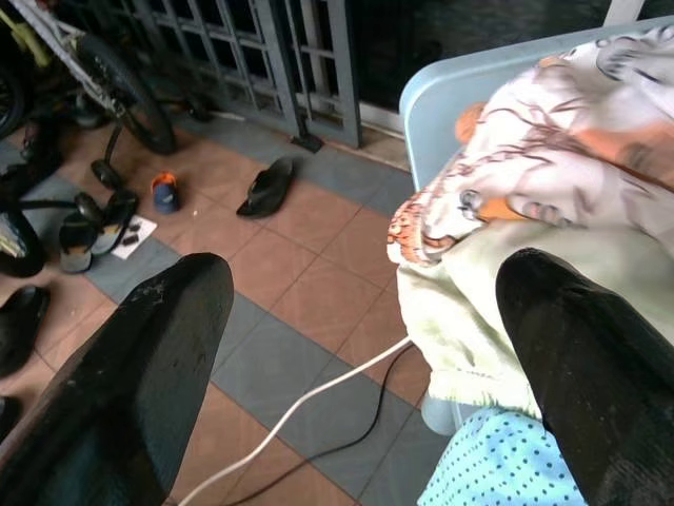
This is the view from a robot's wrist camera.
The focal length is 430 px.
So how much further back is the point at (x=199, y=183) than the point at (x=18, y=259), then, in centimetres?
21.2 centimeters.
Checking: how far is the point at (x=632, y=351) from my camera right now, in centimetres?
6.2 centimeters.
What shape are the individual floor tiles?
Square
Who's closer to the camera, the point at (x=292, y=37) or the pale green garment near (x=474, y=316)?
The pale green garment near (x=474, y=316).
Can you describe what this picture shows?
Two dark gripper fingers reach over a tiled floor beside a plastic chair piled with cloths, with footwear, bicycles and a metal gate in the background.
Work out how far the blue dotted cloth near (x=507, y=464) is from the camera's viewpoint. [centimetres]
20.9 centimeters.
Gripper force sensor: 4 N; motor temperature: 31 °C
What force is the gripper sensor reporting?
The gripper force sensor reports 4 N.
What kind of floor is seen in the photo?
It is a tiled floor with reddish-brown and grey tiles.
